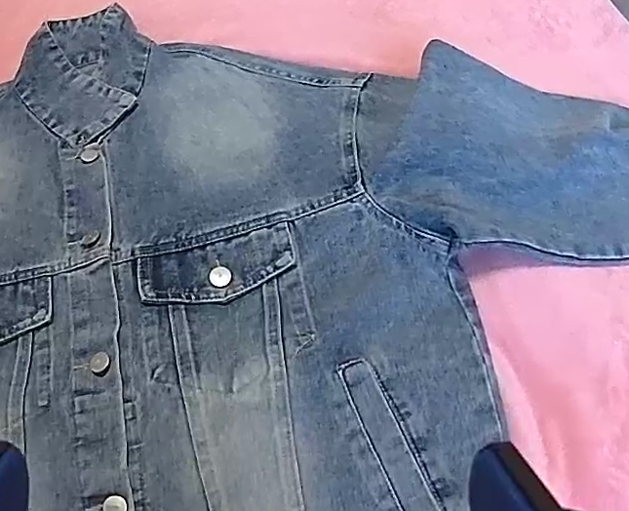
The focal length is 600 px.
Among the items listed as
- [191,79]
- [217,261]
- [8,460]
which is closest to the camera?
[8,460]

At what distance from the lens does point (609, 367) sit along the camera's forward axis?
1.335 feet

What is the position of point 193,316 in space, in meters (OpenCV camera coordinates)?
(-0.087, 0.044, 0.421)

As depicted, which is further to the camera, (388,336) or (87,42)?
(87,42)

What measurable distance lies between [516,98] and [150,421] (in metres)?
0.41

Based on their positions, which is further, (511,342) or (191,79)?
(191,79)

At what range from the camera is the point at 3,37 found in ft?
1.97

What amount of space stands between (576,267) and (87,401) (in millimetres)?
385

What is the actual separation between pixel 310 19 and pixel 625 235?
37.2 cm

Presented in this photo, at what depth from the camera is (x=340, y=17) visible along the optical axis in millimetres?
591

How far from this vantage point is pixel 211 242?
450 millimetres

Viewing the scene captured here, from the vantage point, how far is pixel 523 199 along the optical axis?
469 mm

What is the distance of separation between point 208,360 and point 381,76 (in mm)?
311

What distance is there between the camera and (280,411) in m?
0.38

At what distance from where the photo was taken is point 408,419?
38.5 cm

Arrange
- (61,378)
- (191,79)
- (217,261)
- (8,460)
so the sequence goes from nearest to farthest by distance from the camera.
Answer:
(8,460) → (61,378) → (217,261) → (191,79)

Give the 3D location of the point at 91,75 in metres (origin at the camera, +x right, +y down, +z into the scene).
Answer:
(-0.214, -0.178, 0.535)

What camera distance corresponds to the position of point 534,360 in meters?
0.41

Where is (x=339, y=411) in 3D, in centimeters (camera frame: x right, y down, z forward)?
(1.8, 10.2, 38.3)

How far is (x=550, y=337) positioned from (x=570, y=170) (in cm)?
15.3

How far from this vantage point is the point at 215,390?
0.39 meters

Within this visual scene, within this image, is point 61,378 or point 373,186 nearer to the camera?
point 61,378
